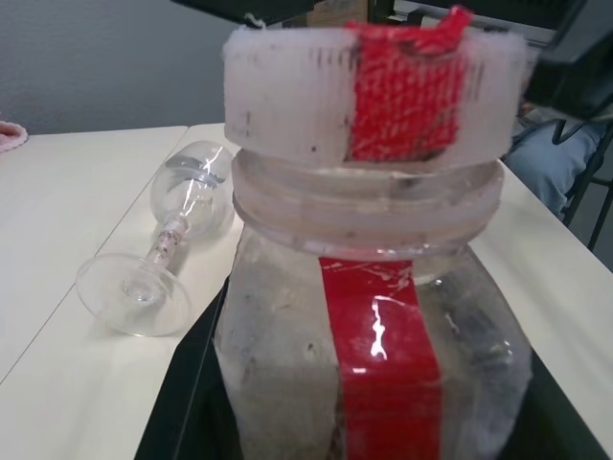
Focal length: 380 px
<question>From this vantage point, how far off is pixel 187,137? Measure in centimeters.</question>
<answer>54.7 cm</answer>
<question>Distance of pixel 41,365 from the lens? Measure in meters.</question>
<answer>0.231 m</answer>
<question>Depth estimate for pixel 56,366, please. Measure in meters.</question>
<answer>0.229 m</answer>
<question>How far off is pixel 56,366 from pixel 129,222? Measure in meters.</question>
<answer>0.159 m</answer>
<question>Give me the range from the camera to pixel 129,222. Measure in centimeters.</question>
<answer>35.9 cm</answer>
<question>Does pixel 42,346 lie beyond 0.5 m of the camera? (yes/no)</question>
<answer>No</answer>
